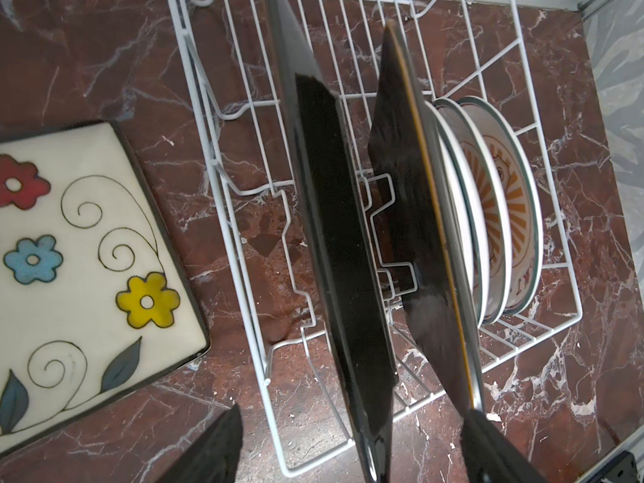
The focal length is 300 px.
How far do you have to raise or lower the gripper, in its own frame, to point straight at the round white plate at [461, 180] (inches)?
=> Shift 1.7 inches up.
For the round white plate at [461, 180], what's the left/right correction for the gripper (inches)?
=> Should be 2.8 inches to the right.
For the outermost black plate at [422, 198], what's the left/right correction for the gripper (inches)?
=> Should be 1.5 inches to the right.
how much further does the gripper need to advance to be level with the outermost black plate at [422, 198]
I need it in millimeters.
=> About 88 millimeters.
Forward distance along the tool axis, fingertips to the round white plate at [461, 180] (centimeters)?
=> 12.4 centimeters.
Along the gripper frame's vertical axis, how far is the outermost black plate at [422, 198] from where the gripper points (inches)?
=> Shift 1.7 inches up.
